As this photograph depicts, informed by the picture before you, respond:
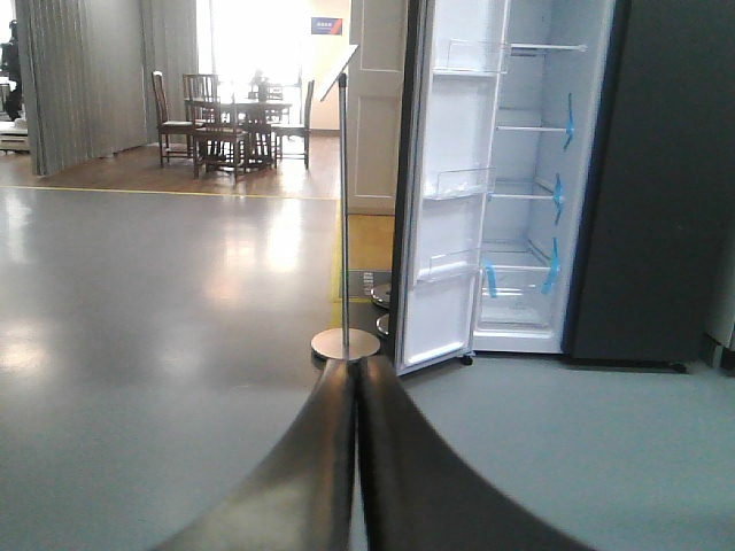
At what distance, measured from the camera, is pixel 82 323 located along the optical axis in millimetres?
2393

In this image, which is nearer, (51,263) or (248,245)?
(51,263)

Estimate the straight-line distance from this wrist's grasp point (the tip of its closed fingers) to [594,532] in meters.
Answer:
1.484

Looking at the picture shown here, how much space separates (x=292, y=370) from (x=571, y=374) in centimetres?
100.6

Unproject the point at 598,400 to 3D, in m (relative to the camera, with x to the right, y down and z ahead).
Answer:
(0.814, 0.498, 1.910)

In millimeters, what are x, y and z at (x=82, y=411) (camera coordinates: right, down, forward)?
(-835, 494, 1759)

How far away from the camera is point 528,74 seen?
238.1 centimetres

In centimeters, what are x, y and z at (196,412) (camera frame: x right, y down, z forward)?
(-48.6, 50.1, 176.4)

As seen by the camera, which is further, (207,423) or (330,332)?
(330,332)

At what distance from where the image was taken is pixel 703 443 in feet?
5.548

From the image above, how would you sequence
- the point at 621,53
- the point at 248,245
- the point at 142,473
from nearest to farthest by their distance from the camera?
the point at 142,473 < the point at 621,53 < the point at 248,245

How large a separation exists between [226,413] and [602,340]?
1353 mm

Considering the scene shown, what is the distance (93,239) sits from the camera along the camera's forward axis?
364.1 centimetres

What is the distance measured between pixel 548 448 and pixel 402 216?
79.7cm

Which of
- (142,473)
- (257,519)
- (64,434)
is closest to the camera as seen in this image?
(257,519)

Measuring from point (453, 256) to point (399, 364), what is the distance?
406 mm

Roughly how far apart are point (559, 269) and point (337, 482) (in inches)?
86.86

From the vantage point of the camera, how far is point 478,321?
2.206 meters

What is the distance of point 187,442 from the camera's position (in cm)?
161.7

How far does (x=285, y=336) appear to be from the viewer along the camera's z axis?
2.309 m

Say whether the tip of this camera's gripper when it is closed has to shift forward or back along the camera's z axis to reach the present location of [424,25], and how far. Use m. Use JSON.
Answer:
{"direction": "forward", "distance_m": 1.473}

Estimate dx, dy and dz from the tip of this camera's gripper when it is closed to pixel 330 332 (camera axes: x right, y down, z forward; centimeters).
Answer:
(-9.8, 30.0, 217.0)

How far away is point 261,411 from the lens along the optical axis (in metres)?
1.778

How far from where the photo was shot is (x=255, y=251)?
136.59 inches

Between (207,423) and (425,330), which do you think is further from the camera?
(425,330)

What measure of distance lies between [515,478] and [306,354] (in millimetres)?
911

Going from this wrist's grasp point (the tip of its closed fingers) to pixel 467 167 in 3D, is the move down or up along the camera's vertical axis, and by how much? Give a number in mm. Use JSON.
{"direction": "up", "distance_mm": 303}
